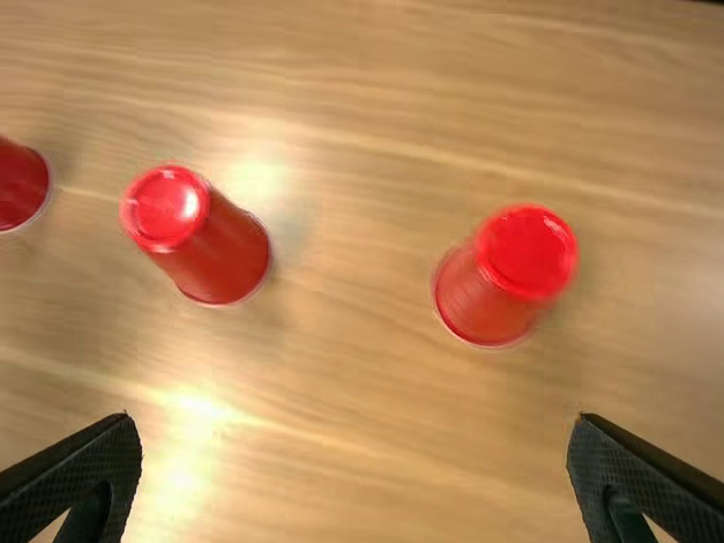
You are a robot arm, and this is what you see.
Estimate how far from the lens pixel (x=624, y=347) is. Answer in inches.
It's about 15 inches away.
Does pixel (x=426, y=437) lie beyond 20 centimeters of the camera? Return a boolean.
True
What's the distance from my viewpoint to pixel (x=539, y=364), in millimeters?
It's roughly 373 millimeters from the lens.
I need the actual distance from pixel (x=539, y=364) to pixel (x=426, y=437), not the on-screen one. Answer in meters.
Straight line: 0.11 meters.
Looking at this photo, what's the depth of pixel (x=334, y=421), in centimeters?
Its depth is about 37 centimeters.
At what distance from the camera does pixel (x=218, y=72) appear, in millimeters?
Roughly 463 millimeters.
